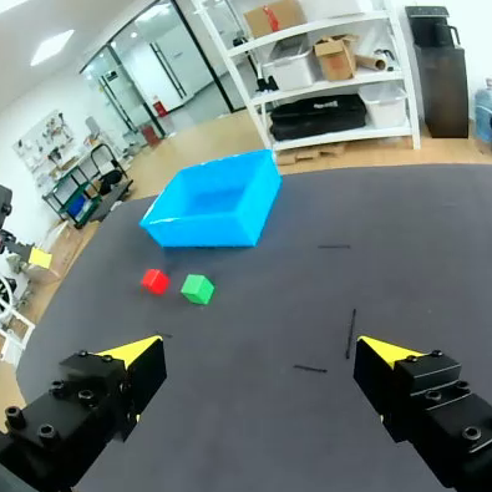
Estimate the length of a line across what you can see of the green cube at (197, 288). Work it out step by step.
Physical size: about 4.5 cm
Opposite edges: (184, 282), (212, 296)
Size in the image = sqrt((212 - 184)^2 + (296 - 282)^2) = 31 px
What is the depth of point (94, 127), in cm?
327.9
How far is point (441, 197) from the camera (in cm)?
32.3
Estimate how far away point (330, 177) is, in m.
0.446
